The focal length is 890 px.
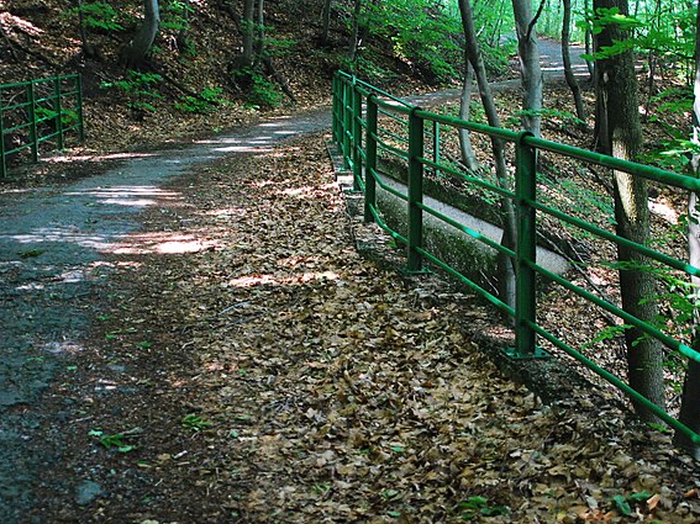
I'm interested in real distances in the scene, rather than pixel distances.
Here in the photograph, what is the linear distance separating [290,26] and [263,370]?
83.5ft

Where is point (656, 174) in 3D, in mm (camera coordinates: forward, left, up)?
(3587, -1232, 353)

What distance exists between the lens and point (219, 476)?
178 inches

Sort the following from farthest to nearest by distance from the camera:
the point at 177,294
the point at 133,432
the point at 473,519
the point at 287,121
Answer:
the point at 287,121 > the point at 177,294 > the point at 133,432 > the point at 473,519

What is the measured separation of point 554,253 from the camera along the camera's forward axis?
14661mm

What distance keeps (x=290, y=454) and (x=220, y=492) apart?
0.56 m

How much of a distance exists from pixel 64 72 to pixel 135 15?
16.5 ft

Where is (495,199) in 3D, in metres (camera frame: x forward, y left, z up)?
(14.96, -2.44, 1.05)

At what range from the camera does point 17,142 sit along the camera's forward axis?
1524 cm

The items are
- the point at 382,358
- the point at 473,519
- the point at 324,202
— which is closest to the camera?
the point at 473,519

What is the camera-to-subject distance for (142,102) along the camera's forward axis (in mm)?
20266

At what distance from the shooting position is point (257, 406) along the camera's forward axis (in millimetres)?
5403

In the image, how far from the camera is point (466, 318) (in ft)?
20.2

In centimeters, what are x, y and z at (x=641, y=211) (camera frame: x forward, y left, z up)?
(816, -267, 46)

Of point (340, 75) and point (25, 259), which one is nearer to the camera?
point (25, 259)

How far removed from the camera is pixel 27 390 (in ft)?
17.5

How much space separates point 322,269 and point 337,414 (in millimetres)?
2913

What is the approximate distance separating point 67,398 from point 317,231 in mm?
4617

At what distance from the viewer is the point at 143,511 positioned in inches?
162

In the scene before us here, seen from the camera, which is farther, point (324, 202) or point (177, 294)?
point (324, 202)

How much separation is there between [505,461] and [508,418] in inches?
16.4

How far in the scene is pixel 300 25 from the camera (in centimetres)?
3021
